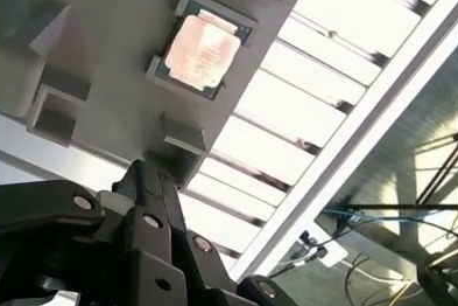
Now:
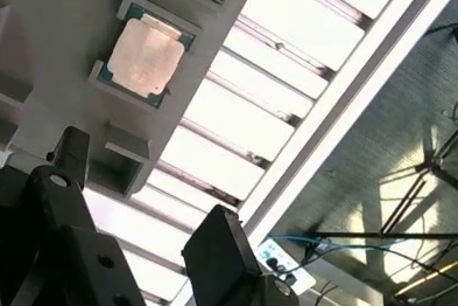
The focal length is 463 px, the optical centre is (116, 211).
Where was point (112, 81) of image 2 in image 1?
[169, 75]
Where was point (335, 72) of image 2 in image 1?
[388, 59]
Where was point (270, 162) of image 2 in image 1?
[320, 148]
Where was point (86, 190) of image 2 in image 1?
hidden
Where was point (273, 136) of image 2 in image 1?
[323, 122]
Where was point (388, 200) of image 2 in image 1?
[424, 170]
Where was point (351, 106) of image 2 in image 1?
[403, 92]
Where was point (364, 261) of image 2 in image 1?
[397, 232]
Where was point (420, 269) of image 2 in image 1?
[455, 239]
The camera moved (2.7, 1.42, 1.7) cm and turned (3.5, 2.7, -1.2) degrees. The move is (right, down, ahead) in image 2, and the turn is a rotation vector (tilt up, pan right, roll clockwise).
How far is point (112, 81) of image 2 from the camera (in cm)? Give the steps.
Same point in image 1: (169, 75)
Lens distortion: small
With the camera's turn undone = (169, 75) rotated by (-3.5, -2.7, 1.2) degrees = (149, 107)
Disparity in x = 149 − 112 = 37 px
Pixels from centre = 149 − 116 = 33 px
Depth = (focal length × move right − pixels from centre × move ahead) / disparity = (463 × 2.7 − 33 × 1.7) / 37 = (1250.1 − 56.1) / 37 = 1194 / 37 = 32.3 cm
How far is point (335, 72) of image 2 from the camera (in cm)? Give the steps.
Same point in image 1: (388, 59)
Lens distortion: small
With the camera's turn undone = (388, 59) rotated by (-3.5, -2.7, 1.2) degrees = (358, 98)
Disparity in y = 98 − 72 = 26 px
Pixels from centre = 98 − 211 = -113 px
Depth = (focal length × move down − pixels from centre × move ahead) / disparity = (463 × 1.42 − (-113) × 1.7) / 26 = (657.46 − (-192.1)) / 26 = 849.56 / 26 = 32.7 cm
